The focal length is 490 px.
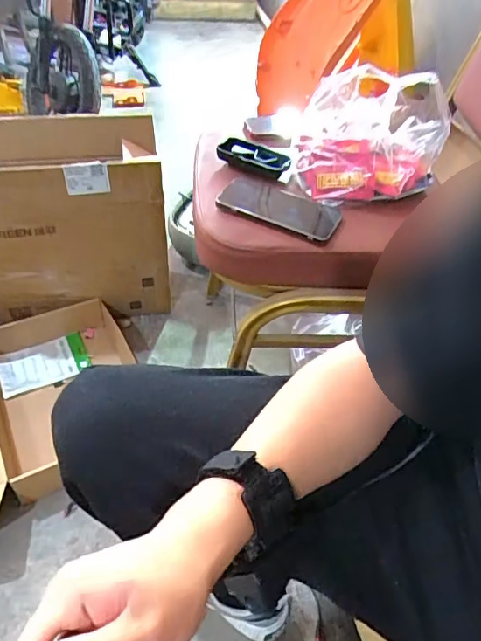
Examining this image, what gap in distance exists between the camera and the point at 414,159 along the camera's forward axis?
688 millimetres

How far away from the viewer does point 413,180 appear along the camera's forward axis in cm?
69.7

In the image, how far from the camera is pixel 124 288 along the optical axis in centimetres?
112.4

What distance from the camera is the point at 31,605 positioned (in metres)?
0.746

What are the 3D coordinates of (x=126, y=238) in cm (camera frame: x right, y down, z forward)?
(-23.8, -17.1, 103.1)

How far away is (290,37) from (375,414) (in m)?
1.295

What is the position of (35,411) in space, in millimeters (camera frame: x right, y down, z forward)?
(-422, 188, 1015)

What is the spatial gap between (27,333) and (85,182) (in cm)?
38.0

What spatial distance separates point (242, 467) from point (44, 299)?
885 millimetres

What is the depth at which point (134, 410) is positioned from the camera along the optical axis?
388 millimetres

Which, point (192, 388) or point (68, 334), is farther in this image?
point (68, 334)

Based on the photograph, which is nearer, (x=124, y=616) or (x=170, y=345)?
(x=124, y=616)

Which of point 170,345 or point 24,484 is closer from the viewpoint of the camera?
point 24,484

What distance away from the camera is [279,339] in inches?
28.73

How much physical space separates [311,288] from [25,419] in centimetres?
67.6

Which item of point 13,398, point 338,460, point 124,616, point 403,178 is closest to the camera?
point 124,616

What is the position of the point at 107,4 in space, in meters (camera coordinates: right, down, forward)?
(-0.390, -0.925, 1.446)

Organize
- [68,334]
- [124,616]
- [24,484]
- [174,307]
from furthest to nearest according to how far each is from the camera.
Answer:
[174,307] > [68,334] > [24,484] > [124,616]

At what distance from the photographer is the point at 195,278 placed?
4.385 feet

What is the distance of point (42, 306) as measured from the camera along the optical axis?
42.65 inches

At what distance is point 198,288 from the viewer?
4.262 feet

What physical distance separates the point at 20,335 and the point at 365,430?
0.898 meters

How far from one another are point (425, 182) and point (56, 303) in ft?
2.566
